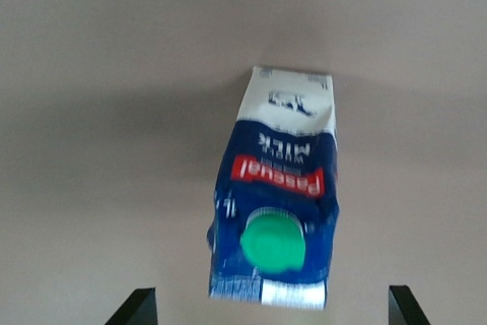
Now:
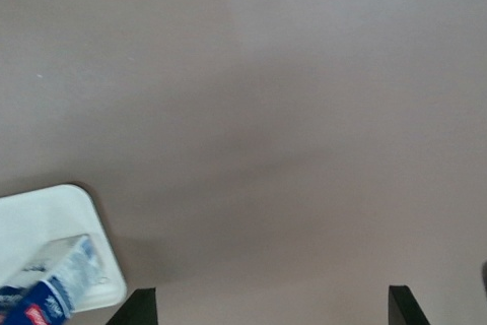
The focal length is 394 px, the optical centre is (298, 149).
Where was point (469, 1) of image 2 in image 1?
out of view
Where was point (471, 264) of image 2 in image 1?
[359, 267]
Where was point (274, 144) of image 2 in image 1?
[104, 55]
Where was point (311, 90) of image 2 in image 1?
out of view
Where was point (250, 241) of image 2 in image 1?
[65, 184]
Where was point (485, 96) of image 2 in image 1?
[435, 57]
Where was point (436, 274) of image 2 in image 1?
hidden
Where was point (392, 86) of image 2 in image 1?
[299, 5]
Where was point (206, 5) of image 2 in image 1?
out of view
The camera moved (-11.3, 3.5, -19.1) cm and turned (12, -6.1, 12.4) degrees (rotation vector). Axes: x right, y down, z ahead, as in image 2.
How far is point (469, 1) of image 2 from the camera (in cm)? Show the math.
Match in image 1: out of view, so can't triangulate
Estimated depth ≈ 51.7 cm
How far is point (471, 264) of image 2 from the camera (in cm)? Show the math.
Match in image 1: (359, 267)
Lens distortion: small
Without the rotation = (359, 267) rotated by (-12, 6.1, -12.4) degrees = (447, 345)
Disparity in y = 345 - 264 = 81 px
Pixels from centre = 345 - 149 = 196 px
Depth = (focal length * move down - pixels from centre * move ahead) / disparity = (394 * 3.5 - 196 * (-19.1)) / 81 = (1379 - (-3743.6)) / 81 = 5122.6 / 81 = 63.2 cm
